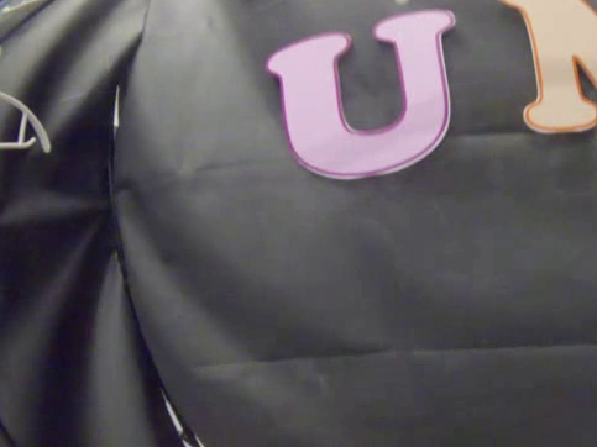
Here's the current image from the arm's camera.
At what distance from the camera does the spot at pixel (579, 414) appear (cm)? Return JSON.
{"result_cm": 42.3}
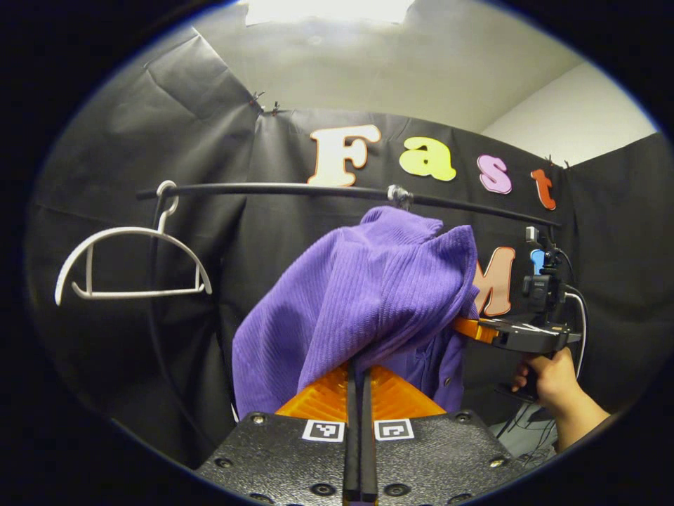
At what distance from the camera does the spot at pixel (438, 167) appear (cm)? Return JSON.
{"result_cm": 72.4}
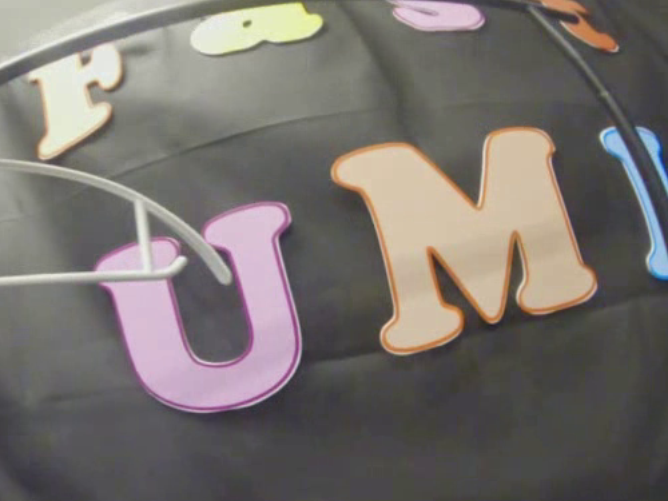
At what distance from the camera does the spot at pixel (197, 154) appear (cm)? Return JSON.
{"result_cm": 60.4}
